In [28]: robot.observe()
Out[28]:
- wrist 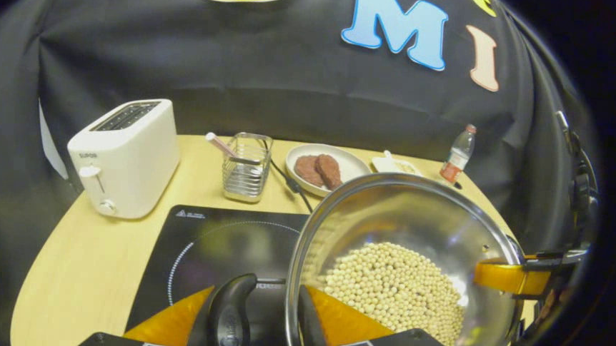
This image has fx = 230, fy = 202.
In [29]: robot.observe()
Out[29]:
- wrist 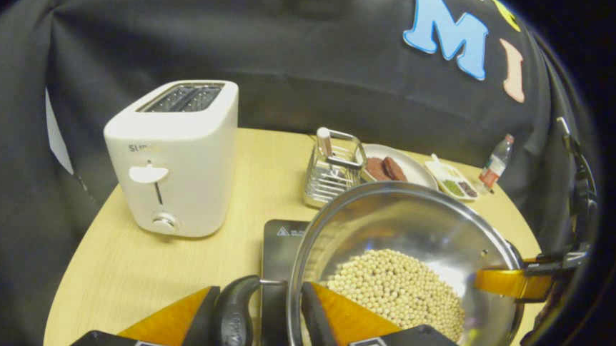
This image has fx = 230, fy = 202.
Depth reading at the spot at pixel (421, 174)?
565 mm
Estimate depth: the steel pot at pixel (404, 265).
228 mm
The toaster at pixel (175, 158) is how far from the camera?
183 mm
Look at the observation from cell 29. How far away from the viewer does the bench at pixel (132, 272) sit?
191 mm
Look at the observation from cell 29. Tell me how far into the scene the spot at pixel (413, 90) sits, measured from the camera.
572 mm
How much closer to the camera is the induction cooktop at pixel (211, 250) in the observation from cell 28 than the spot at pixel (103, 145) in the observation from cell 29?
207 mm
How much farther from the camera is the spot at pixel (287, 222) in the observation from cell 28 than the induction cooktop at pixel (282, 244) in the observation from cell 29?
94 mm
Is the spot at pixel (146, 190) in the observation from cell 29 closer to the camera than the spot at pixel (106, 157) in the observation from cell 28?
Yes
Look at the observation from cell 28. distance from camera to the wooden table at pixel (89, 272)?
195 mm
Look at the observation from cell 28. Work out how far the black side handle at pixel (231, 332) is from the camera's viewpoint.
78 mm
